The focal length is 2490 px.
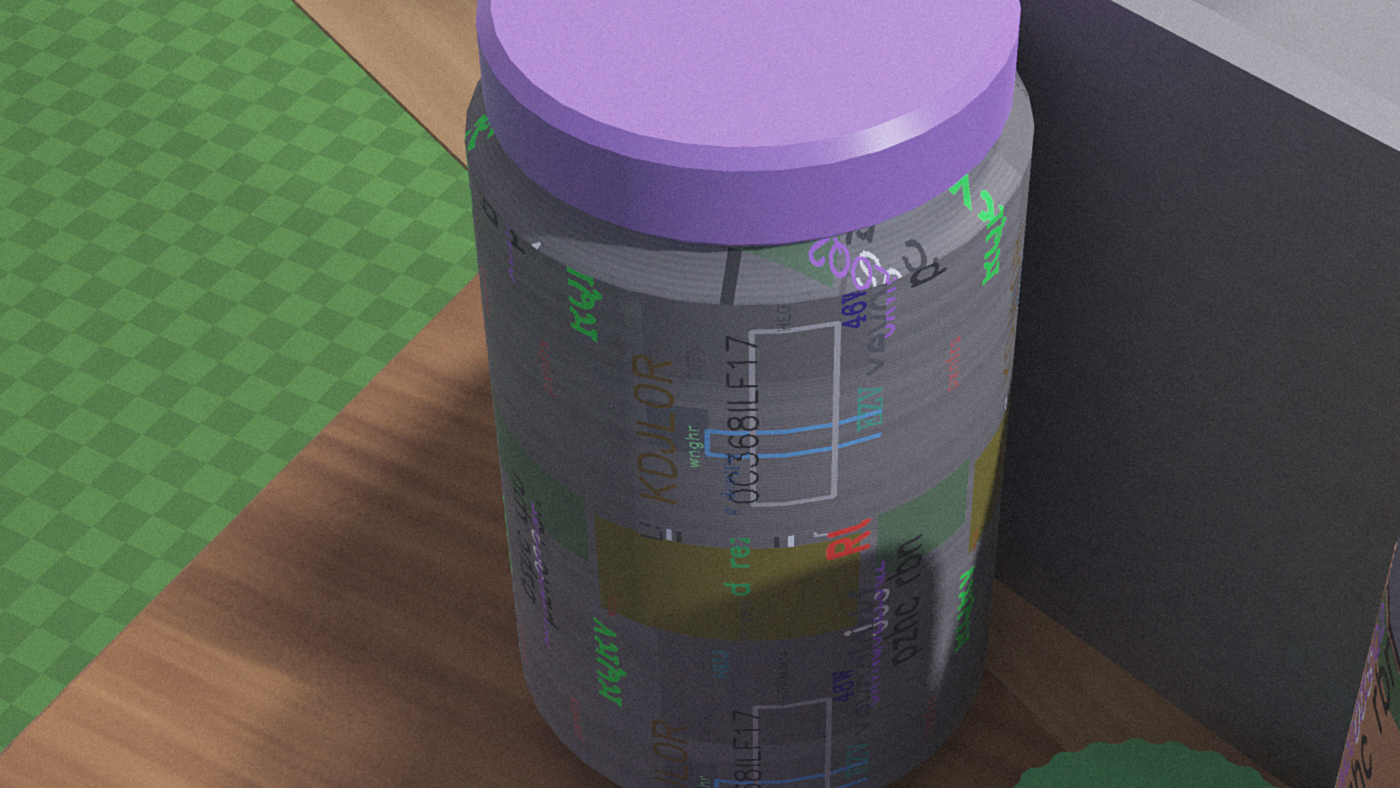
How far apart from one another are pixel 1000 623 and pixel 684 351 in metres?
0.117

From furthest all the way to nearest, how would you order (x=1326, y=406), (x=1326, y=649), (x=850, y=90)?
(x=1326, y=649)
(x=1326, y=406)
(x=850, y=90)

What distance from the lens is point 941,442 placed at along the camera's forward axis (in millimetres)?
326

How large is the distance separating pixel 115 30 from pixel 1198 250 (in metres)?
1.920

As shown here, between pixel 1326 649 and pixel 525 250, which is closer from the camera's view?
pixel 525 250

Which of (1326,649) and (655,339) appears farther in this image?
(1326,649)

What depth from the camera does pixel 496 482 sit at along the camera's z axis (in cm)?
42.8

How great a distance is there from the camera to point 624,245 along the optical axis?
300 millimetres

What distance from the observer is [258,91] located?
2.073 meters

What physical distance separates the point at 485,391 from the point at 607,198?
0.153 meters

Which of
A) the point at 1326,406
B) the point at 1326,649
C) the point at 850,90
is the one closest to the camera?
the point at 850,90

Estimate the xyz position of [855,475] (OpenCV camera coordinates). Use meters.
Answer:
(0.020, 0.011, 0.320)

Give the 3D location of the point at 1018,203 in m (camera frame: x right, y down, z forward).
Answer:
(0.040, -0.024, 0.315)

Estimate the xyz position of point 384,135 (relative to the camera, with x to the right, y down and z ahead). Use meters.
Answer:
(-0.257, -0.211, 2.025)

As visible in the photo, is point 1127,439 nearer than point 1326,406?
No

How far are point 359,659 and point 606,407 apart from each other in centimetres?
10.3

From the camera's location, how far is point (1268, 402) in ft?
1.103

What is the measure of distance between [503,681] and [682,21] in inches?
5.19

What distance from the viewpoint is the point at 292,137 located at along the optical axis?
2026 mm

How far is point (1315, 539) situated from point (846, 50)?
0.101 m

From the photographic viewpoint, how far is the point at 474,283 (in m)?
0.466

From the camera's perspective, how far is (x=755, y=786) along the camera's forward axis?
36.1cm

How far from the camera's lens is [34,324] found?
1.865m
